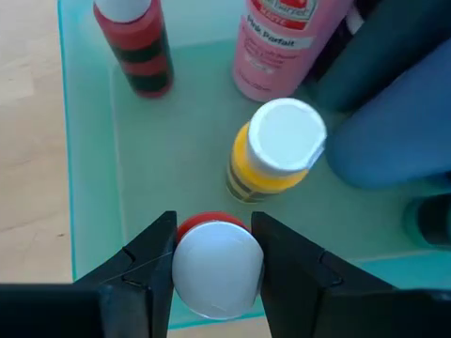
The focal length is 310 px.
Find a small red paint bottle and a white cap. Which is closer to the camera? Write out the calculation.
Small red paint bottle: pixel (130, 19), depth ≈ 14.2 cm
White cap: pixel (217, 257), depth ≈ 8.4 cm
Compare the depths: 8.4 < 14.2
Closer to the camera: white cap
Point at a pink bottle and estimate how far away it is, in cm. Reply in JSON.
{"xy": [287, 26], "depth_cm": 13.1}
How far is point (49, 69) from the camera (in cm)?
23.1
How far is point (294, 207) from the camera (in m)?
0.20
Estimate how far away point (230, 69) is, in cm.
22.2
